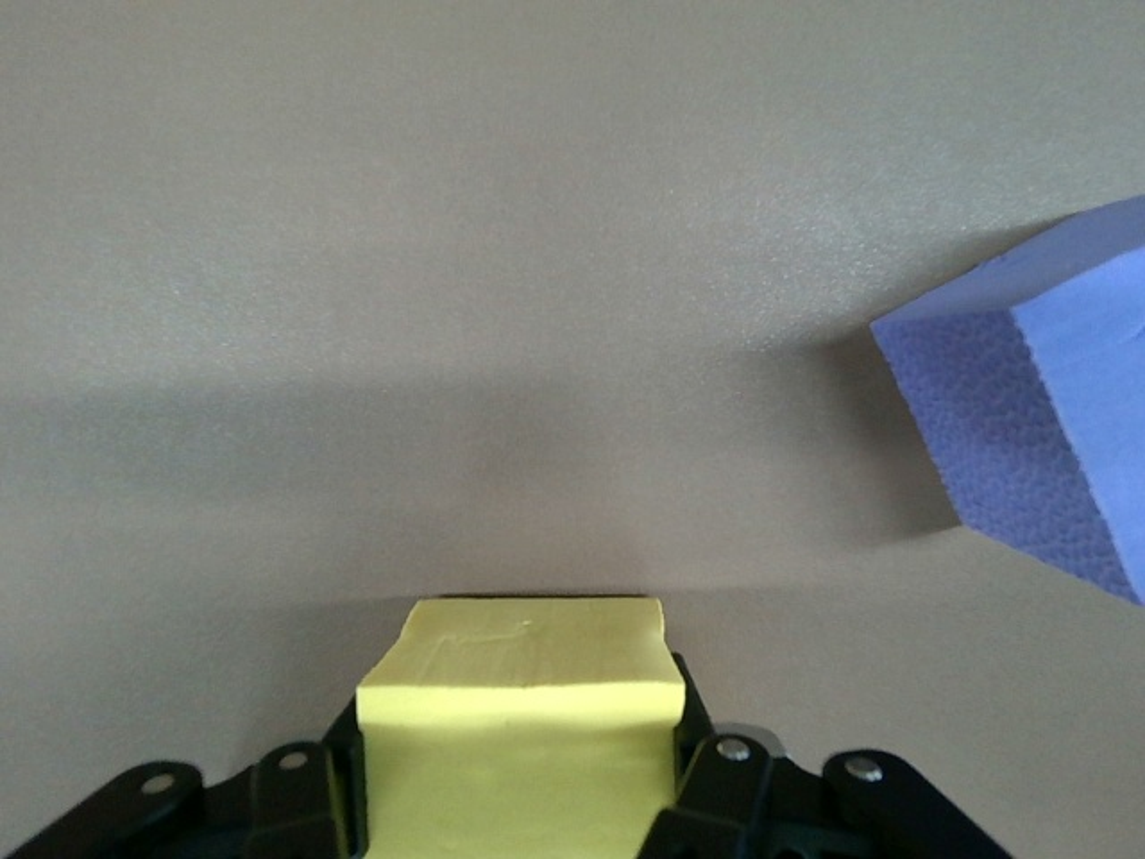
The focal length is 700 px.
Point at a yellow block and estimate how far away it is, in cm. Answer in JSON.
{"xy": [519, 716], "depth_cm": 12.4}
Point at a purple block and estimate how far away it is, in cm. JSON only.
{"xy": [1015, 358], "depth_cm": 12.2}
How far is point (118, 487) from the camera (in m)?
0.18
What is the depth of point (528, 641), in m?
0.15
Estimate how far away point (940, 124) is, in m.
0.17
